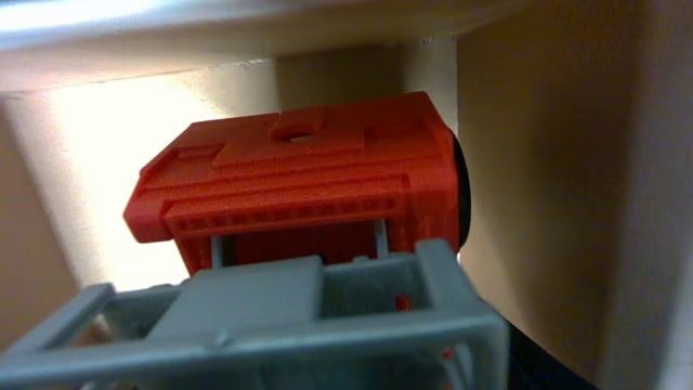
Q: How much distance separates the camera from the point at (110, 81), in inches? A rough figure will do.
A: It's 5 in away.
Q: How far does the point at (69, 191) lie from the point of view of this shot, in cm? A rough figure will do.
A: Roughly 15 cm.
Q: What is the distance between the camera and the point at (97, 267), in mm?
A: I'd estimate 166 mm.
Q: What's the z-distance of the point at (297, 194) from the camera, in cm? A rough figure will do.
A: Close to 7 cm.
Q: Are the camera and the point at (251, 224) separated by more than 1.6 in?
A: Yes.
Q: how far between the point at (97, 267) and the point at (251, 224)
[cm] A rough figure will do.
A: Approximately 14 cm.
